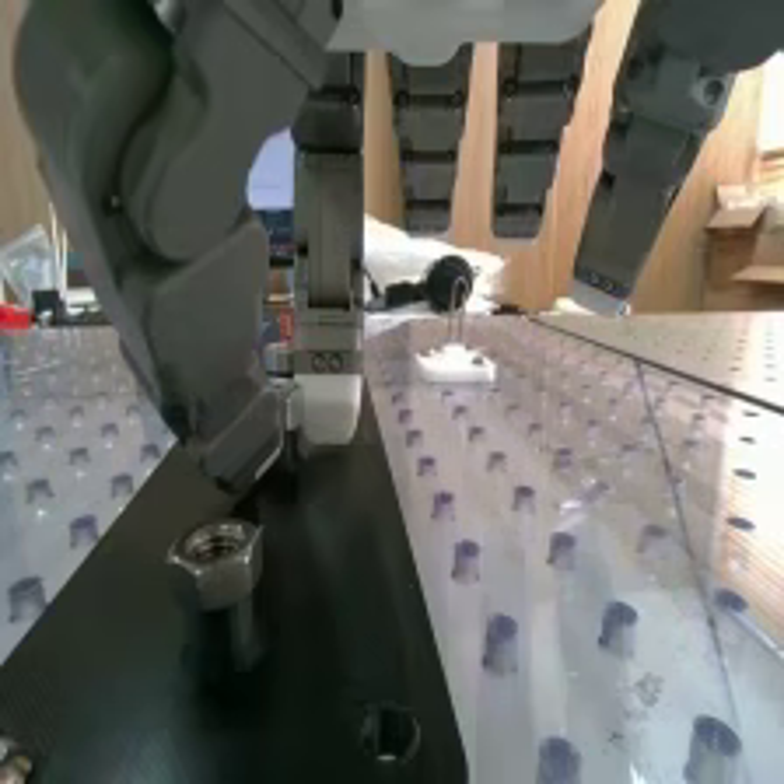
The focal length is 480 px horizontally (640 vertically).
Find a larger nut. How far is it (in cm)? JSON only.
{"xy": [215, 568], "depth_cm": 7.0}
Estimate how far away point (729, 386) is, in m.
0.252
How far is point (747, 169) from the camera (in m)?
2.880
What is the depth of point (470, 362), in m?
0.268
